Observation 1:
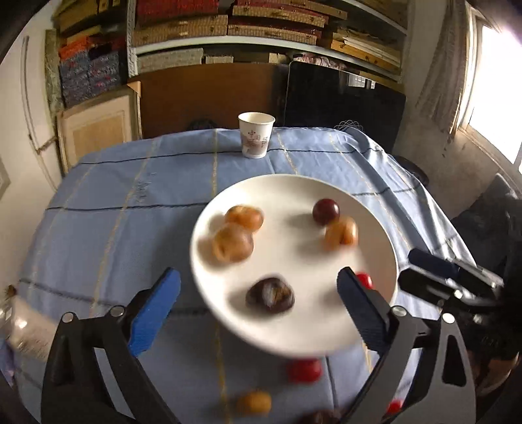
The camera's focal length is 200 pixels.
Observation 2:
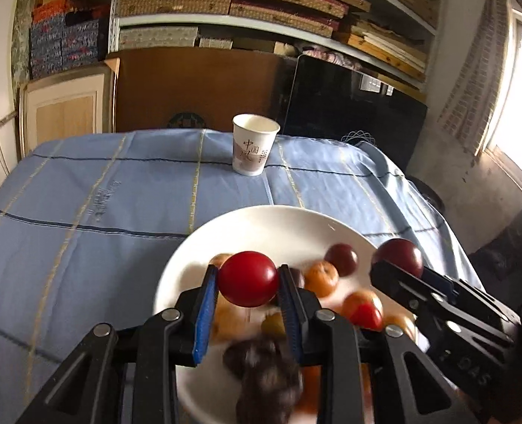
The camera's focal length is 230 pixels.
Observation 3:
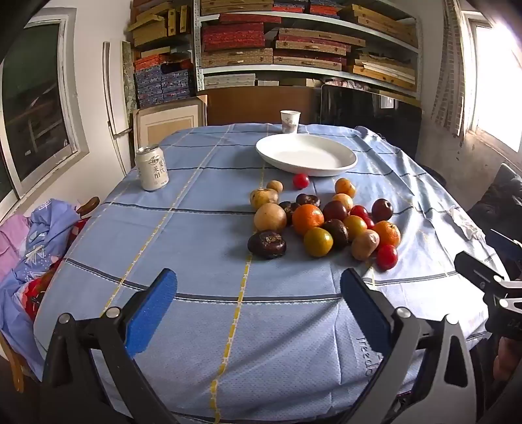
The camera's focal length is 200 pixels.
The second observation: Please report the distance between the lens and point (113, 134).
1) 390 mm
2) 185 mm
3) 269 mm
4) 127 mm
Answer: 1
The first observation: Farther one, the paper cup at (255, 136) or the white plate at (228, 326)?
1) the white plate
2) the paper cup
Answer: 2
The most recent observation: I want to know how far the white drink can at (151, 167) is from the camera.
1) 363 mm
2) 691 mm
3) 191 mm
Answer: 1
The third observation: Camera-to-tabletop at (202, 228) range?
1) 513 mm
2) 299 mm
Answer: 2
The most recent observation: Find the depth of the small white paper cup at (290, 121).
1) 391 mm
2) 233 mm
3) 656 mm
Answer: 3
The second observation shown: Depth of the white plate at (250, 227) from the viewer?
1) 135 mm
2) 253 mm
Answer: 2
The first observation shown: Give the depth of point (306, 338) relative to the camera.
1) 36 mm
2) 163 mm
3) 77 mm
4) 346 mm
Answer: 2
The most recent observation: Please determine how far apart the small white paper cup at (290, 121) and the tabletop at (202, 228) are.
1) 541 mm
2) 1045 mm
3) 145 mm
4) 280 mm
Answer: 1
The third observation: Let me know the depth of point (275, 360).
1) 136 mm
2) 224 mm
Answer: 1
